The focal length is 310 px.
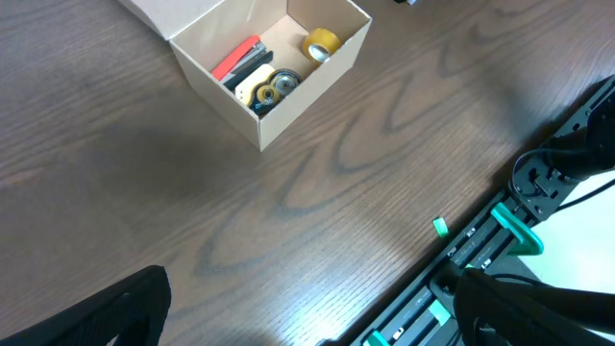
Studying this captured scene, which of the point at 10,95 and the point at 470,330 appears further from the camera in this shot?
the point at 10,95

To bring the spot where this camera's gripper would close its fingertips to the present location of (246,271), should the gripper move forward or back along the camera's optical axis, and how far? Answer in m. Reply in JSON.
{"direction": "forward", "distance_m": 0.278}

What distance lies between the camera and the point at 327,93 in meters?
0.447

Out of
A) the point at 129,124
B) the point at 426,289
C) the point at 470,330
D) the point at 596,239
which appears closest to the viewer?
the point at 470,330

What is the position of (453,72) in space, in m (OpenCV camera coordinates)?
(0.223, -0.157, 0.484)

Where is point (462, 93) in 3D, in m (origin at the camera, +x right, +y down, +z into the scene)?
(0.234, -0.122, 0.476)

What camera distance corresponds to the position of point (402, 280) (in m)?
0.392

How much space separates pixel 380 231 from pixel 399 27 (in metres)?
0.324

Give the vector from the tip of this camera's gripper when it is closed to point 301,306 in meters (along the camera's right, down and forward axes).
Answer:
(-0.009, 0.124, 0.275)

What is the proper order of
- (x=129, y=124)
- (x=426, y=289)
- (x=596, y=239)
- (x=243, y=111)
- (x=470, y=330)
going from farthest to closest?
(x=596, y=239) → (x=129, y=124) → (x=426, y=289) → (x=243, y=111) → (x=470, y=330)

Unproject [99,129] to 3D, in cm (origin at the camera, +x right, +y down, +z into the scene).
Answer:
(-27.0, -5.7, 39.7)

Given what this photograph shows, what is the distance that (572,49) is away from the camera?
52.6cm

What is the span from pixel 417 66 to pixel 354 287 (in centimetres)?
33.8

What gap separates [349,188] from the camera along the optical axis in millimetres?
415

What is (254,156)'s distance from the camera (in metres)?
0.411

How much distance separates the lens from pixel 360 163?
0.426 m

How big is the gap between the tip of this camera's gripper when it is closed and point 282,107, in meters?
0.270

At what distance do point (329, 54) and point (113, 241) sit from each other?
1.171 feet

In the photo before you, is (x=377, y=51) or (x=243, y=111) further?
(x=377, y=51)

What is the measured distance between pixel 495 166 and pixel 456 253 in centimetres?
15.1

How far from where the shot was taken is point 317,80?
0.372m

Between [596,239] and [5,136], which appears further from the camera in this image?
[596,239]

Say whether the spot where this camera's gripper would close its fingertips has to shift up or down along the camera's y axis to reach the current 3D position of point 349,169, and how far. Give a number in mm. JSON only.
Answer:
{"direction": "up", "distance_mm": 39}

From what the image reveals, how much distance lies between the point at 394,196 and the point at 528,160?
0.194 meters

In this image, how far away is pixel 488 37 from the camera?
1.674ft

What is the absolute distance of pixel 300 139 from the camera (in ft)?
1.392

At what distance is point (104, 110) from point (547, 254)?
62.3cm
